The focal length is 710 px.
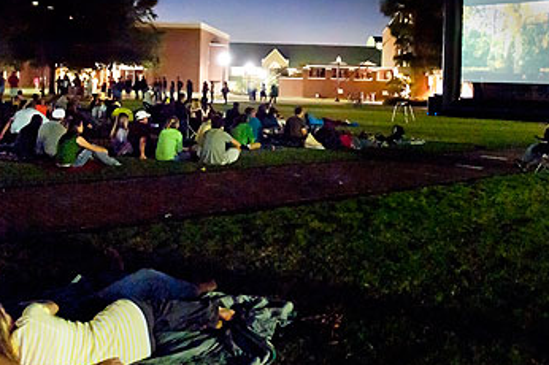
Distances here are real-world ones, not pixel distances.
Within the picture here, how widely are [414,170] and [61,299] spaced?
9.85 metres

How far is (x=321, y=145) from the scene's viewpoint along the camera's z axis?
17.6m

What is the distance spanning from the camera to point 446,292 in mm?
6029

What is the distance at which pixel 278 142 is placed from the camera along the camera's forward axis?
714 inches

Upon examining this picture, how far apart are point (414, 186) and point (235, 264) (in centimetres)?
587

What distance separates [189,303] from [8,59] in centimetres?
5305

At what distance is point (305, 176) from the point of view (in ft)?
41.4

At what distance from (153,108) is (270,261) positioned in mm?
13240

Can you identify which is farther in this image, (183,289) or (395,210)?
(395,210)

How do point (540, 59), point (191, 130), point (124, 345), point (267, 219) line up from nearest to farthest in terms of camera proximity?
point (124, 345) < point (540, 59) < point (267, 219) < point (191, 130)

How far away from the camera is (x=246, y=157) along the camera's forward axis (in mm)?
15149

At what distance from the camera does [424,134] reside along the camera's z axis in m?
23.8

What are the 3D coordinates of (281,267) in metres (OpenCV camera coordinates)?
(0.07, 0.79, 6.71)

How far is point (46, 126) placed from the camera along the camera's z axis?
13715 mm

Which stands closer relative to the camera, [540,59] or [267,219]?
[540,59]

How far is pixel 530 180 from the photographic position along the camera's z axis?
12.9 m

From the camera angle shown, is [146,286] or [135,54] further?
[135,54]

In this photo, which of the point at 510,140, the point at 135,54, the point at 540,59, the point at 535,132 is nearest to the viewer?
the point at 540,59

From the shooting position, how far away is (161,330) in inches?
186

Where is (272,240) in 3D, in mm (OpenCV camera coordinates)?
(-23, 622, 7724)

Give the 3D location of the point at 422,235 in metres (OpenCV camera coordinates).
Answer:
(1.72, 0.61, 8.19)

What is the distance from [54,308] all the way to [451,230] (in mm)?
5351

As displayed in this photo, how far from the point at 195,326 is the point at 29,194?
245 inches
